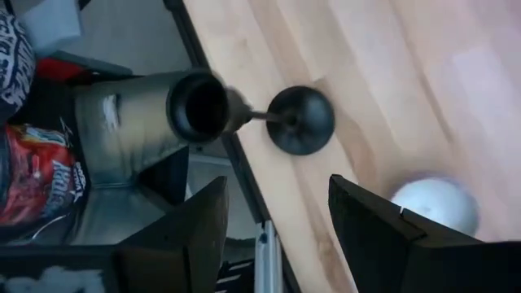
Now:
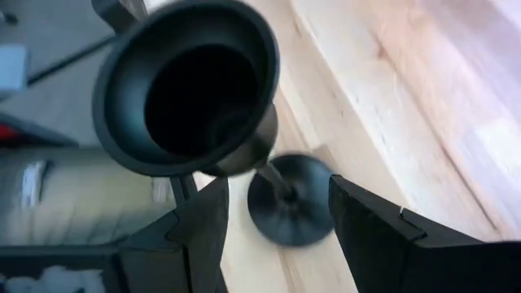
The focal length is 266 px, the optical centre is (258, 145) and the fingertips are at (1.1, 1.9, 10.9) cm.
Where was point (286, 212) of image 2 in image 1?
[293, 133]
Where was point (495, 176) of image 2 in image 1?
[460, 98]
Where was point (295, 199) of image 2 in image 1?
[297, 123]
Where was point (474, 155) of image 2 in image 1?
[445, 80]
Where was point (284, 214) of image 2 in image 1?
[292, 135]
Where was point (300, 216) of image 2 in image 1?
[304, 135]
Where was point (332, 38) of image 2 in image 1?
out of view
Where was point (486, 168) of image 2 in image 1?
[453, 91]
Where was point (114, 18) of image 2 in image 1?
out of view
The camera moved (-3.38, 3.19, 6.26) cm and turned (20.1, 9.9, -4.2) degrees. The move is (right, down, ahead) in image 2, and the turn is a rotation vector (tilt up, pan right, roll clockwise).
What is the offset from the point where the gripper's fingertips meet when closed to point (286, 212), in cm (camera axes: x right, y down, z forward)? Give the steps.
Same point in image 1: (293, 133)
Lens distortion: small
With the camera's turn undone = (293, 133) rotated by (-20.1, -9.9, 4.2) degrees = (244, 230)
Parallax in x = 244 - 286 = -42 px
Pixels from centre = 244 - 258 = -14 px
Depth = (focal length × move right - pixels from centre × move ahead) / parallax = (266 × (-3.38) - (-14) × 6.26) / (-42) = (-899.08 - (-87.64)) / (-42) = -811.44 / (-42) = 19.3 cm
Right of the camera = (x - centre x) × depth / focal length = (286 - 258) × 19.3 / 266 = 2.0 cm
Down from the camera = (y - centre y) × depth / focal length = (212 - 145) × 19.3 / 266 = 4.9 cm
From the fingertips = (right, down, depth) - fingertips = (2.0, 4.9, 19.3) - (1.1, 1.9, 10.9) = (0.9, 3.0, 8.4) cm
Between the fingers? no
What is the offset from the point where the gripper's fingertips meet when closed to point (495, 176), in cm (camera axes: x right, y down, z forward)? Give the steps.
Same point in image 1: (460, 98)
Lens distortion: small
With the camera's turn undone = (460, 98) rotated by (-20.1, -9.9, 4.2) degrees = (396, 204)
Parallax in x = 396 - 495 = -99 px
Pixels from centre = 396 - 258 = 138 px
Depth = (focal length × move right - pixels from centre × move ahead) / parallax = (266 × (-3.38) - 138 × 6.26) / (-99) = (-899.08 - 863.88) / (-99) = -1762.96 / (-99) = 17.8 cm
Right of the camera ≈ 16.1 cm
Down from the camera ≈ 2.1 cm
From the fingertips = (right, down, depth) - fingertips = (16.1, 2.1, 17.8) - (1.1, 1.9, 10.9) = (15.0, 0.2, 6.9) cm
Between the fingers? no
